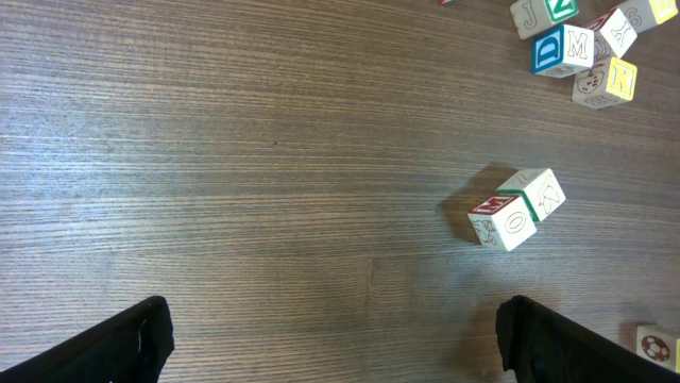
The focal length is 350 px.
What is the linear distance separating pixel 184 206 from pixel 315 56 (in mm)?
131

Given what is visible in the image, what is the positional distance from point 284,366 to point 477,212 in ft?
0.573

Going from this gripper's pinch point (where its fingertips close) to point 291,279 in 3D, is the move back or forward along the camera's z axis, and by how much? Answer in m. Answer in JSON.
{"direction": "forward", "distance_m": 0.137}

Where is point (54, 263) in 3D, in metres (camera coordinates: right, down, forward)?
(-0.163, 0.040, 0.194)

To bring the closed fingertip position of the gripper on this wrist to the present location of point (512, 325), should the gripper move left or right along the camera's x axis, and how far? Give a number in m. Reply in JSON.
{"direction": "right", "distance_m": 0.047}

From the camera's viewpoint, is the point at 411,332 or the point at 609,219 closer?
the point at 411,332

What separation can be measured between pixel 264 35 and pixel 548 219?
0.881 feet

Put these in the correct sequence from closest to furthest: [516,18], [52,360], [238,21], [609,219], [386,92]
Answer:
[52,360] < [238,21] < [386,92] < [516,18] < [609,219]

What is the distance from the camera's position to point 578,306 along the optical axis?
11.87 inches

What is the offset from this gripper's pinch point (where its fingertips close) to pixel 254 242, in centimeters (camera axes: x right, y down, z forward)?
(-5.6, -0.1, 13.0)

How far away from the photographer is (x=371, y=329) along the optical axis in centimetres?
24.8

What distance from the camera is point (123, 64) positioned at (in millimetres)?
205

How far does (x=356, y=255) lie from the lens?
24.5 centimetres

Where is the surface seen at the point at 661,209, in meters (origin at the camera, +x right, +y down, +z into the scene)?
(0.310, 0.016, 0.331)

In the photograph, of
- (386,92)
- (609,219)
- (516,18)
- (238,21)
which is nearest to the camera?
(238,21)

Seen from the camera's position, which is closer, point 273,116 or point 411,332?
point 273,116

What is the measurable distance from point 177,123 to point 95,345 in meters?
0.172

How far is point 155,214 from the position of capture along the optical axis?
20.9cm

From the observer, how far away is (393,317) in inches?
9.93

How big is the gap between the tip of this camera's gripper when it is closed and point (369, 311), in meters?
0.162

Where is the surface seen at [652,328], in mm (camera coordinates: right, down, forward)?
(286, 125, 314)

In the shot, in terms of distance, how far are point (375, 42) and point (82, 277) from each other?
24.1 centimetres

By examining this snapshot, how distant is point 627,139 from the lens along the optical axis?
1.045 feet

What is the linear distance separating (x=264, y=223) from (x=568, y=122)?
27.2 centimetres

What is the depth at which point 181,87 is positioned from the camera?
0.213m

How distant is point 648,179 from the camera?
0.326 meters

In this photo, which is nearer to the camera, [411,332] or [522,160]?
[411,332]
